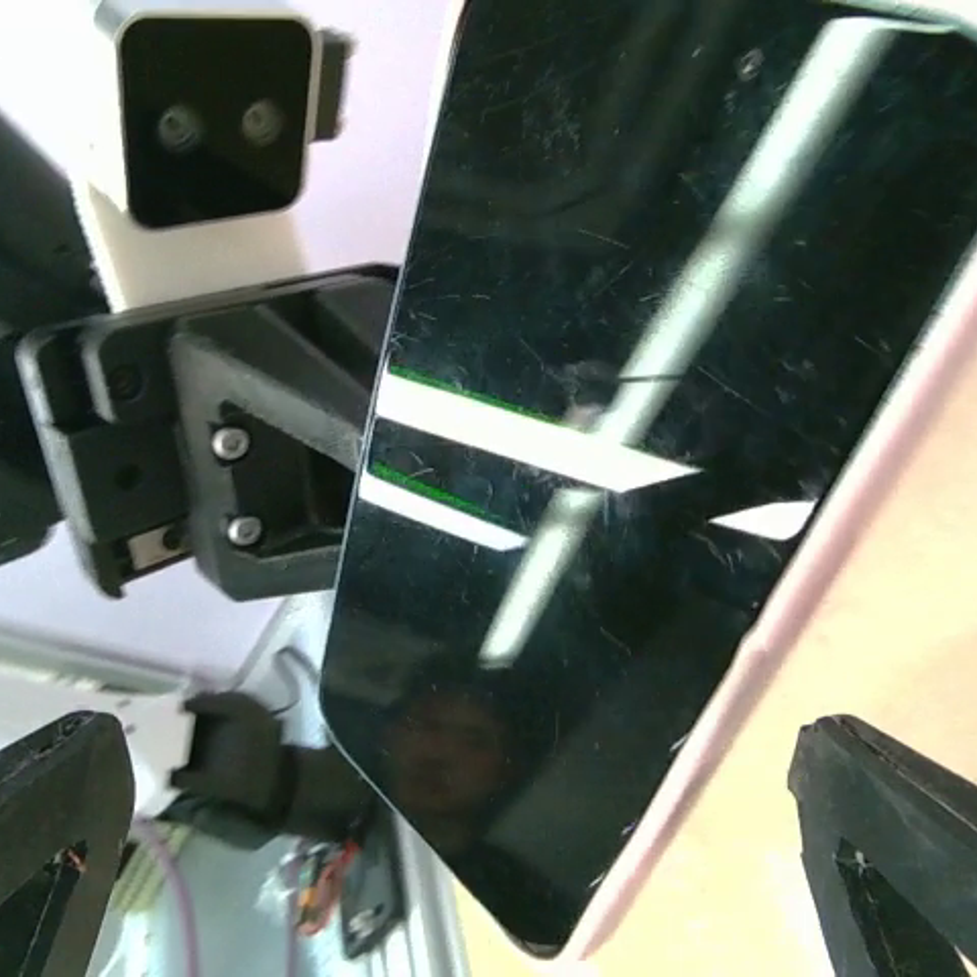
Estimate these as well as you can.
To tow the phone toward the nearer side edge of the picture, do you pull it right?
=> yes
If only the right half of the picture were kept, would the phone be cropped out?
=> no
